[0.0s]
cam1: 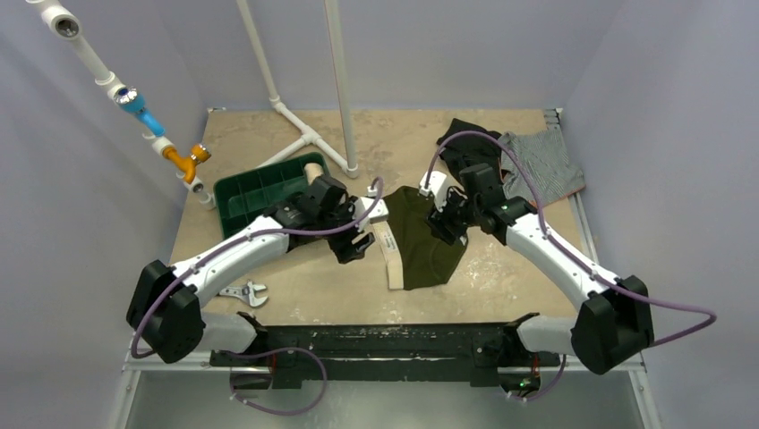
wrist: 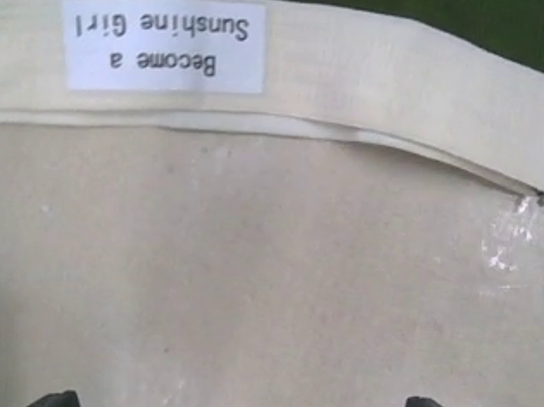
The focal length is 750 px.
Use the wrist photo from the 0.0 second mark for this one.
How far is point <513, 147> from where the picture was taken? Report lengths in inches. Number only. 9.5
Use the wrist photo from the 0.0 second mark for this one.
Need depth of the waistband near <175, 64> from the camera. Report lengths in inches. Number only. 9.9
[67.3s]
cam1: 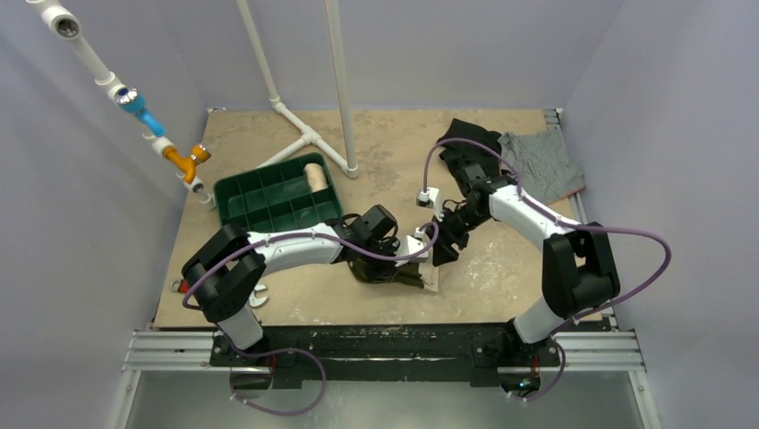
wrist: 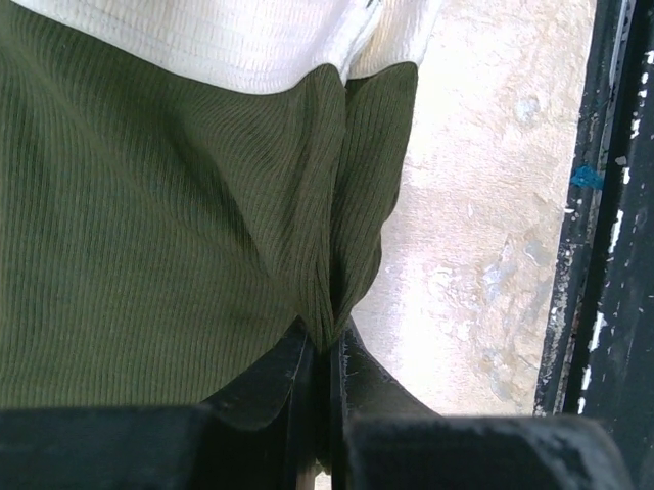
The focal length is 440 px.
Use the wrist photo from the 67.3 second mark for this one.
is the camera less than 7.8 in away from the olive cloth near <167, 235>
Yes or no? yes
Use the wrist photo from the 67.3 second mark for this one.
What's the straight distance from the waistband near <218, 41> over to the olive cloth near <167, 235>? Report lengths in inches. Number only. 2.6
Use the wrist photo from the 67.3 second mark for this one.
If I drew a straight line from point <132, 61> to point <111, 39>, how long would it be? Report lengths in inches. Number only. 0.3
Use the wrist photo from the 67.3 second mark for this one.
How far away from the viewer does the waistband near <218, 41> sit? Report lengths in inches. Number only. 5.7
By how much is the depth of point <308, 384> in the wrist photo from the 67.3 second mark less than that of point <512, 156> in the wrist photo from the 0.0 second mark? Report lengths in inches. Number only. 5.9
